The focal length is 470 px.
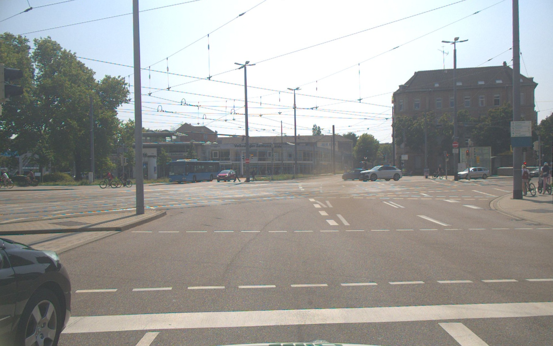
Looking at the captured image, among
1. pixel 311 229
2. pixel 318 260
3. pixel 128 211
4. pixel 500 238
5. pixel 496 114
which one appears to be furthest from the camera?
pixel 496 114

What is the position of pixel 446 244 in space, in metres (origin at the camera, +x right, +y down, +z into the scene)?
(3.61, 1.54, 10.13)

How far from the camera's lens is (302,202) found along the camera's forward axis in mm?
21653

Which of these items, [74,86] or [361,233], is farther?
[74,86]

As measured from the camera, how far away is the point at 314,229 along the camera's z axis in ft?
40.8

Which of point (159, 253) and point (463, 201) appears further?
point (463, 201)

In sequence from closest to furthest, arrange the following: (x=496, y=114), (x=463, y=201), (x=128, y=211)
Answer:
(x=128, y=211) < (x=463, y=201) < (x=496, y=114)

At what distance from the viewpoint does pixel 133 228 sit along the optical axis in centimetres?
1234

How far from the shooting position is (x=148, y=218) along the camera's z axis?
13912 mm

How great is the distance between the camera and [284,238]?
10.8m

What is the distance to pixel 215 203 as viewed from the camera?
21040 mm

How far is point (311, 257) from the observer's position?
8.45 metres

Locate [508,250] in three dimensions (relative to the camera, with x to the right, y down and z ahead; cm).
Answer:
(446, 150, 910)

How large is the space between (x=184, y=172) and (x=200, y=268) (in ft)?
182

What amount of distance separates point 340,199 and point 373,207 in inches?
150

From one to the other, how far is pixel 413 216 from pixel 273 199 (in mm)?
8686

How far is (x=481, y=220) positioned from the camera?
15.0 m

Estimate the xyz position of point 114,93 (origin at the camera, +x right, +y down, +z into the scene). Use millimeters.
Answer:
(-27723, -12106, 77487)

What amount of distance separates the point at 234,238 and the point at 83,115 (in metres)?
62.8

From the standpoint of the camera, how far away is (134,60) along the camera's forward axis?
15.1 meters

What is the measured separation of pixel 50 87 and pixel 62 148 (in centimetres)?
817

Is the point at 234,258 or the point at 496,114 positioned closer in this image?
the point at 234,258

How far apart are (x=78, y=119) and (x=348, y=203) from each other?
56.0 meters
